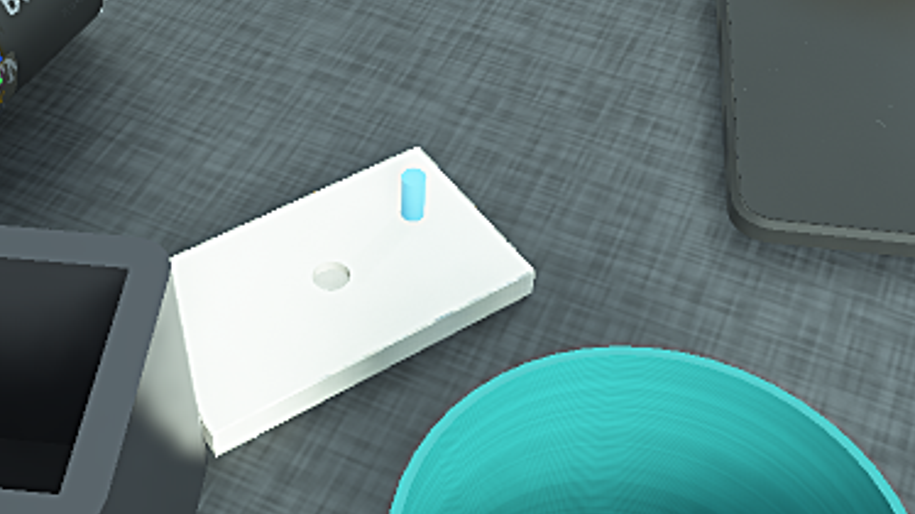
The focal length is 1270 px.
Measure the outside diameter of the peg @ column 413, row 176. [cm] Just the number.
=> 0.6
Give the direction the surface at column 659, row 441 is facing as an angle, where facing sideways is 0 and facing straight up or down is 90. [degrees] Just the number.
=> 7
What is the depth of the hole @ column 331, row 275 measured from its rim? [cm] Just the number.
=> 0.3
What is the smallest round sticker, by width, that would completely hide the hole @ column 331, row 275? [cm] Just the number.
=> 0.9
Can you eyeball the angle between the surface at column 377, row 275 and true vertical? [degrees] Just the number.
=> 90
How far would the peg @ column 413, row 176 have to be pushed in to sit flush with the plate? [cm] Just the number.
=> 1.3
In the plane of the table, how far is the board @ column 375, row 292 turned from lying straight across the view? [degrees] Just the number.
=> 35
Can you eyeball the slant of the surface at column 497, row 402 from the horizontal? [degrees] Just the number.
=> 86
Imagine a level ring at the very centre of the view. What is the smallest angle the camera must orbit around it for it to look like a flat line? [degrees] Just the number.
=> 49
